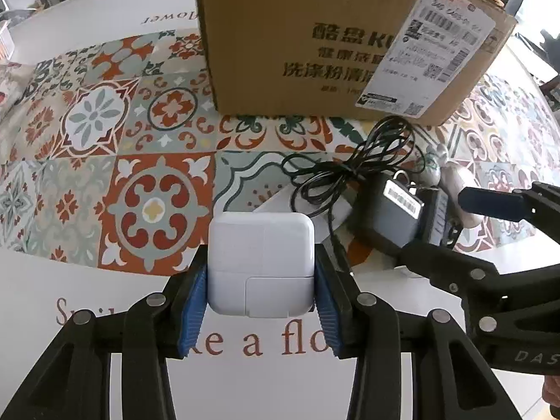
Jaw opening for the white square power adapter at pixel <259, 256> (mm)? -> I'd put it at 43 millimetres.
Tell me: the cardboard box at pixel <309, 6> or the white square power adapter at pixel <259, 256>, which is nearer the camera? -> That would be the white square power adapter.
